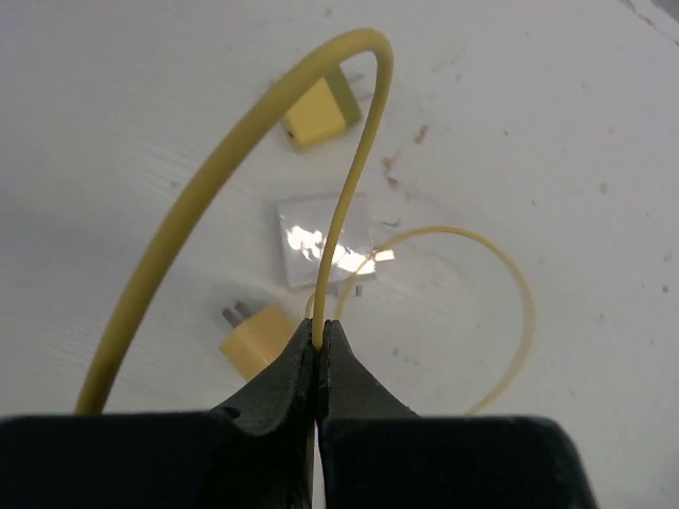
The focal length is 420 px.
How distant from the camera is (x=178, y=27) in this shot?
251 mm

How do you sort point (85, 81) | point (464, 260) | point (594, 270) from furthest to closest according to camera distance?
point (594, 270) → point (464, 260) → point (85, 81)

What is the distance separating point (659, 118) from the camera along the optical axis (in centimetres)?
34.3

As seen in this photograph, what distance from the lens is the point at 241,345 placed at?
227 mm

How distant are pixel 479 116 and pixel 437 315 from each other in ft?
0.489

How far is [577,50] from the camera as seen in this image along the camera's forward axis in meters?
0.322

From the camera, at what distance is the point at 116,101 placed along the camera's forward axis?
24.4cm

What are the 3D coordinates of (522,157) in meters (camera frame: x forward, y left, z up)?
(0.312, -0.134, 0.076)

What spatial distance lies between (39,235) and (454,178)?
0.267 m

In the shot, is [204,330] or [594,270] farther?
[594,270]

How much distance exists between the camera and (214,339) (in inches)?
10.30

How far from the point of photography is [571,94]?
12.65 inches

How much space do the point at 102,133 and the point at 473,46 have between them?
0.258m

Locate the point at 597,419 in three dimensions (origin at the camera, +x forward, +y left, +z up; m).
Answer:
(0.336, -0.207, -0.133)

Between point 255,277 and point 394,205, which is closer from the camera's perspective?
point 255,277

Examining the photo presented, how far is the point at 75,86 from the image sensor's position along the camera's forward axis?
23.9 cm

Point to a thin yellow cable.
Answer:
(352,179)

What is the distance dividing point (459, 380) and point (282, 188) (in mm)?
188
